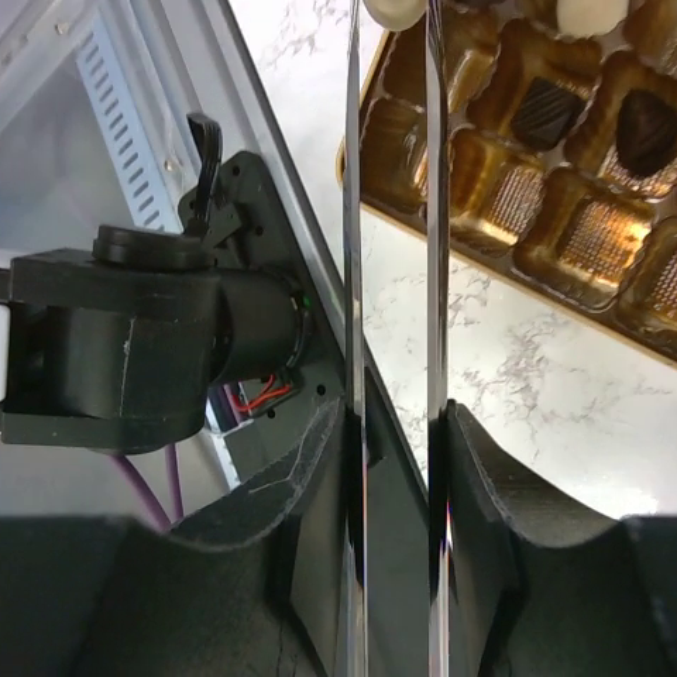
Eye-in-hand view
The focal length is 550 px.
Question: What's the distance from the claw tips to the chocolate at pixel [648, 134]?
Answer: 14.6cm

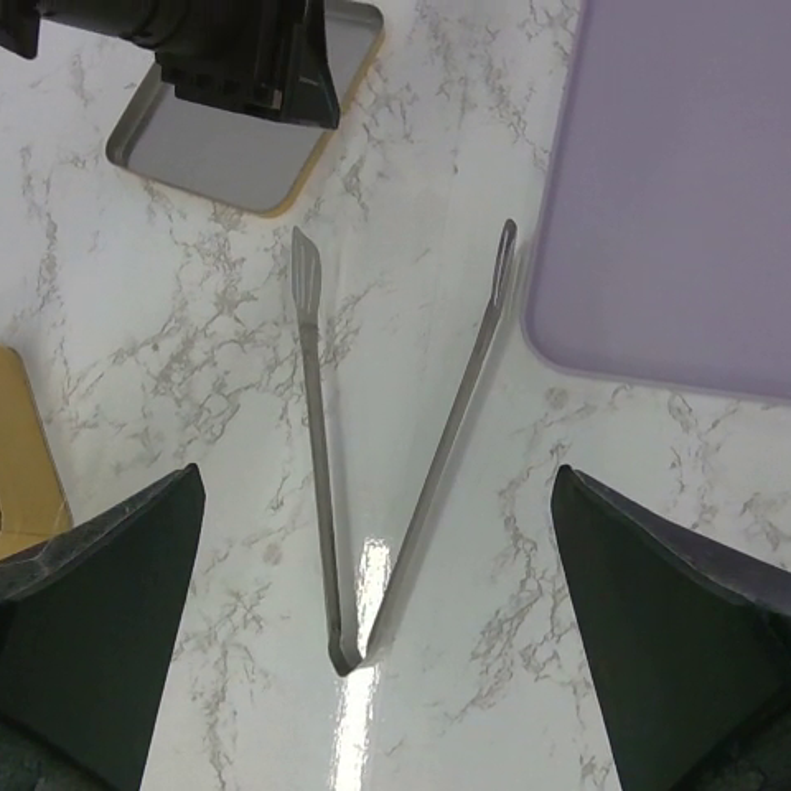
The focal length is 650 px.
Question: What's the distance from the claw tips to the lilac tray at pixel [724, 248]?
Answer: 31.0cm

